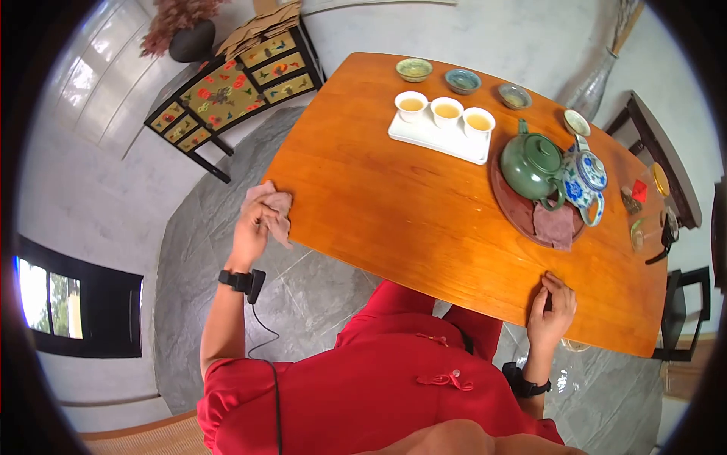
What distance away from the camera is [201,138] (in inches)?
36.59

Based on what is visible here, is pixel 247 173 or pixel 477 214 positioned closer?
pixel 477 214

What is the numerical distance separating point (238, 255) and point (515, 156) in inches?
20.55

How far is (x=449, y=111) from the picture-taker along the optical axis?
39.6 cm

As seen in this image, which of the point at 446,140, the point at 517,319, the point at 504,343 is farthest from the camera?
the point at 504,343

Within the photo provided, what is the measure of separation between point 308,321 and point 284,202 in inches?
34.50

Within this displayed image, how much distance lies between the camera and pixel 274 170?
1.566 ft

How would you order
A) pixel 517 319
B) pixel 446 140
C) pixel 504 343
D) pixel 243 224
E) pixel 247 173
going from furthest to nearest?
1. pixel 247 173
2. pixel 504 343
3. pixel 446 140
4. pixel 243 224
5. pixel 517 319

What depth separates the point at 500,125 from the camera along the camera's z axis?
438mm

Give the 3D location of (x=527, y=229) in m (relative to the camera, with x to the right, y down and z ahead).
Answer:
(0.275, -0.010, 0.355)

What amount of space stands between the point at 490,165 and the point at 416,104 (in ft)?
0.62

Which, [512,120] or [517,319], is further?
[512,120]

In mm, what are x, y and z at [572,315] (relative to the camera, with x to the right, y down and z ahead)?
(361, 146, 289)

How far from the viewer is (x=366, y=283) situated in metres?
1.13

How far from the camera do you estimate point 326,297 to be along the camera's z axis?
3.691 feet

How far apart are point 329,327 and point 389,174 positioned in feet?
2.96

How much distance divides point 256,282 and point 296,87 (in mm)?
910

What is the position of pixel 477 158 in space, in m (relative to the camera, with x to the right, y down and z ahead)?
(0.203, -0.151, 0.409)

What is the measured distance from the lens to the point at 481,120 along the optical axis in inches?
14.80

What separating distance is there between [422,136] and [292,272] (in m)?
1.00

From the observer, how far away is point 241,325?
36.1 centimetres

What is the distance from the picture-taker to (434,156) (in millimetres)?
443

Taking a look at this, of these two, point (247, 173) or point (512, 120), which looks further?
point (247, 173)
